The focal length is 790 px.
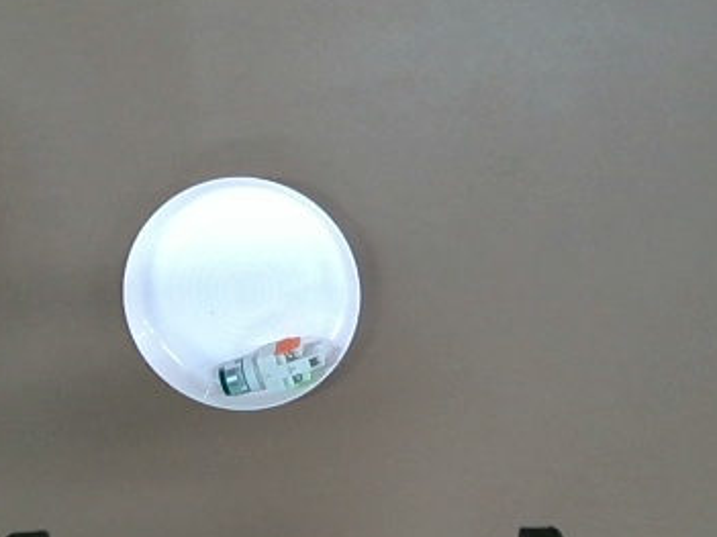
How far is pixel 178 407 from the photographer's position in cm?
64.7

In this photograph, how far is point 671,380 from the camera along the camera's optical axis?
2.116 feet

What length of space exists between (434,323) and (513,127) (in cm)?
16.6

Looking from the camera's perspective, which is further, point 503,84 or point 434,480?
point 434,480

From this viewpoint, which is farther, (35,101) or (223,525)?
(223,525)

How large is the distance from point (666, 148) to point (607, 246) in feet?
0.287

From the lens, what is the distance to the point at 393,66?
1.976 feet

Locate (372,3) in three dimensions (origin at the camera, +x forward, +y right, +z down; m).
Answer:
(0.594, 0.011, -0.201)

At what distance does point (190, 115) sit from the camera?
0.607 m

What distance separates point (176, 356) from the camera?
0.627m

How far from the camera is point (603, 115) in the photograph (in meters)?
0.609

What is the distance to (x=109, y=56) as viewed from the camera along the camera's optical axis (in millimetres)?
599

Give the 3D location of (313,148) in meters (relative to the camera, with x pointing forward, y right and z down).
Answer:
(0.613, -0.035, -0.094)

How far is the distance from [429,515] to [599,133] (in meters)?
0.339

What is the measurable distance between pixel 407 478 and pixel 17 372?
33.3 centimetres

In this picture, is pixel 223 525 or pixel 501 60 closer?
pixel 501 60

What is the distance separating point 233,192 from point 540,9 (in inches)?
10.67

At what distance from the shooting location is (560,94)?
0.607 metres

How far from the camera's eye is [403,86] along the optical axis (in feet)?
1.985

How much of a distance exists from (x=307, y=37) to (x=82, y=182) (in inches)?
8.24

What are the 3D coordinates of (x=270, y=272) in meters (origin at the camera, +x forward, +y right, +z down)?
(0.622, -0.069, 0.003)
